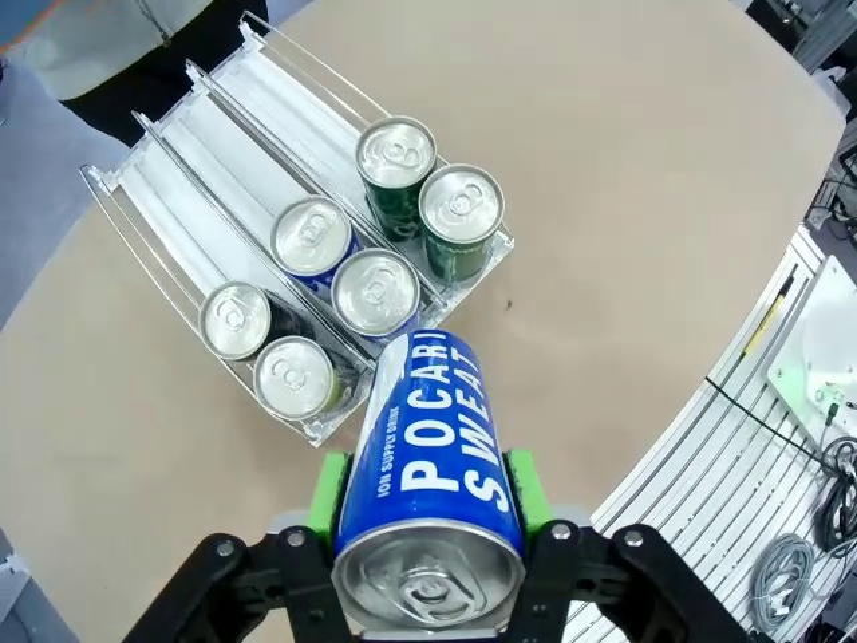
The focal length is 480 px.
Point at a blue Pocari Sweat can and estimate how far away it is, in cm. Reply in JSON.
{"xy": [430, 536], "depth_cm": 9.9}
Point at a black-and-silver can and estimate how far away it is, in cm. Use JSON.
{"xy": [243, 318], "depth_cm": 29.3}
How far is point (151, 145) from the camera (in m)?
0.440
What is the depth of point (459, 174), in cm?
28.9
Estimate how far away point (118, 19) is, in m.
0.393
